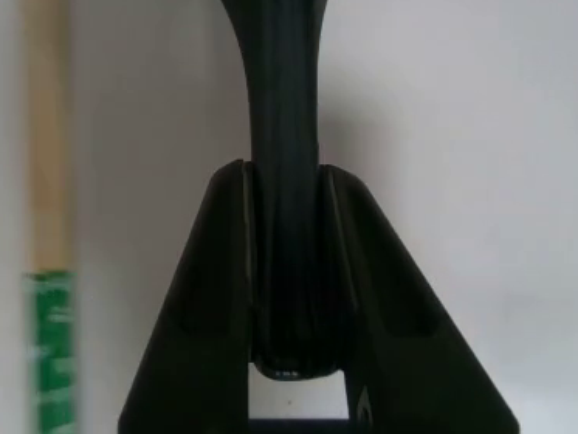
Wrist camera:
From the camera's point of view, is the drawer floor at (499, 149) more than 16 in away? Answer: no
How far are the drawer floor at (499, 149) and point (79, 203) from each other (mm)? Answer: approx. 150 mm
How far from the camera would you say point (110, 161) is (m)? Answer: approx. 0.172 m
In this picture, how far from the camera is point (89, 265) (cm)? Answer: approx. 17.6 cm
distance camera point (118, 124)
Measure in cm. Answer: approx. 16.8 cm
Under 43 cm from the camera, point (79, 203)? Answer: yes
